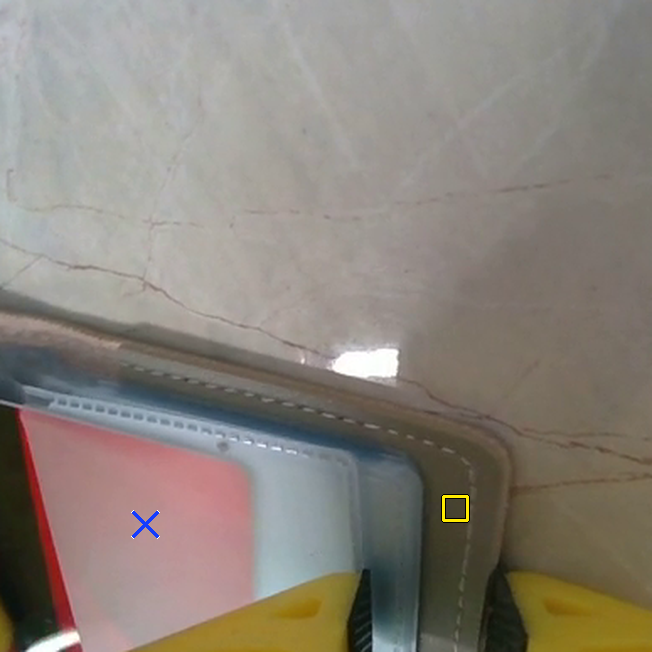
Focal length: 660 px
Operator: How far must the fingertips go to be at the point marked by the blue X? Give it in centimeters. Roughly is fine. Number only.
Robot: 5
